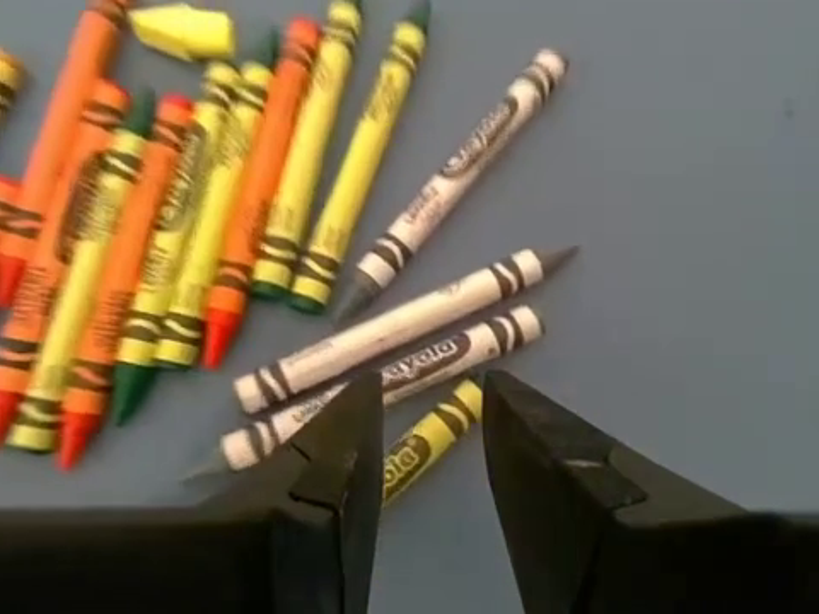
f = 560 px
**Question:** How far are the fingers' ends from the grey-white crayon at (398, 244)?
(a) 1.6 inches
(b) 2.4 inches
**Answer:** (a) 1.6 inches

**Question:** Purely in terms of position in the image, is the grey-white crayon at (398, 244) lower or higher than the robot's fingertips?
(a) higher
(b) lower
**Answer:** (a) higher

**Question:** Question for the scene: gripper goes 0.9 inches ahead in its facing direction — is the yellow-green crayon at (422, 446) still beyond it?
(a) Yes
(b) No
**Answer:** (b) No

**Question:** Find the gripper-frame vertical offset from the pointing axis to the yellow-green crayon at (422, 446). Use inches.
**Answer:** 0.7 inches down

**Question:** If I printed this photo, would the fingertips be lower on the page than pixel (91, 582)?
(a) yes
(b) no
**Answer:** (b) no

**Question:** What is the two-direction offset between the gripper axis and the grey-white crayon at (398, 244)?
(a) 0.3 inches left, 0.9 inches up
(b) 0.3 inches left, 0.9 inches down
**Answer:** (a) 0.3 inches left, 0.9 inches up

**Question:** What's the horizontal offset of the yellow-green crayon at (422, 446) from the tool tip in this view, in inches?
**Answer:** 0.1 inches left

